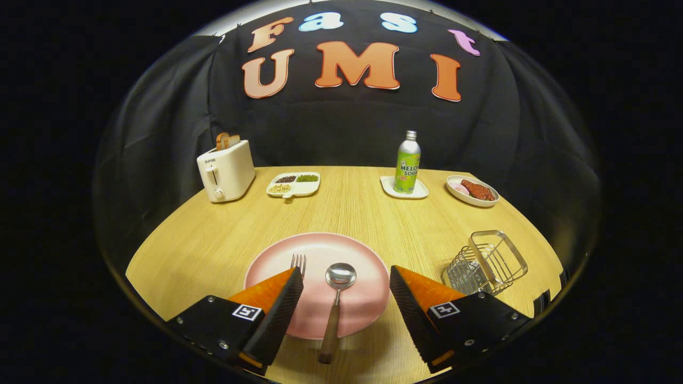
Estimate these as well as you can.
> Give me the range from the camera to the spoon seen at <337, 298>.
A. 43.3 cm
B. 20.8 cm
B.
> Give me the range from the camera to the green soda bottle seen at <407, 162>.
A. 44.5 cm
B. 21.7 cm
A.
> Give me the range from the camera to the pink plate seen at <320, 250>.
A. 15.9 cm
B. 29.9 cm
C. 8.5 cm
B.
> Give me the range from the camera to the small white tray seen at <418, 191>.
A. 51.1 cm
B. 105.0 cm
A.
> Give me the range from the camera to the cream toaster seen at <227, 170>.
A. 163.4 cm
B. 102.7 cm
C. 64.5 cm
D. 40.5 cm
D.
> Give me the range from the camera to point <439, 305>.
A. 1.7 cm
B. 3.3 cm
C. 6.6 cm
C.
